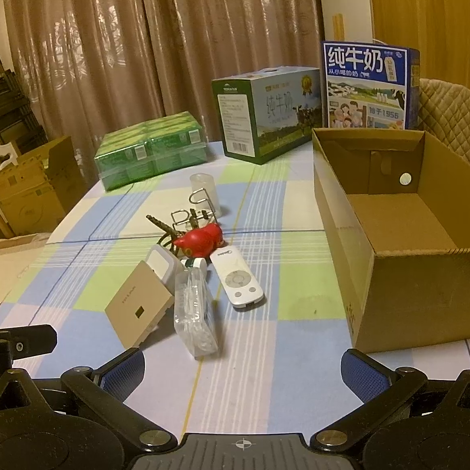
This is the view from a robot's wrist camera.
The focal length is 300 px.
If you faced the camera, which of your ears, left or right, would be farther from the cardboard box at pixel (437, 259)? Right.
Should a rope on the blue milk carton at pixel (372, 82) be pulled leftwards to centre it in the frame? Yes.
